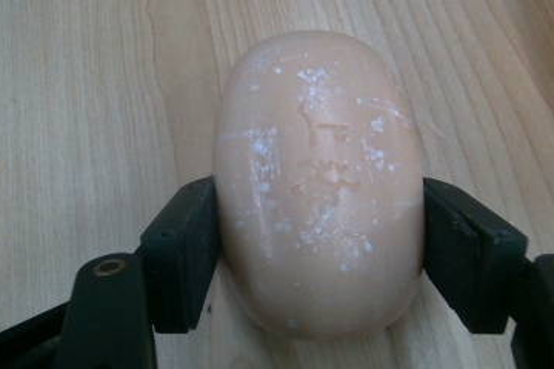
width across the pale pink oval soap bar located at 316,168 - 5.0 centimeters
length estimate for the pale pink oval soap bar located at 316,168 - 7.8 centimeters
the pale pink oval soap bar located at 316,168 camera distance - 7.6 centimeters
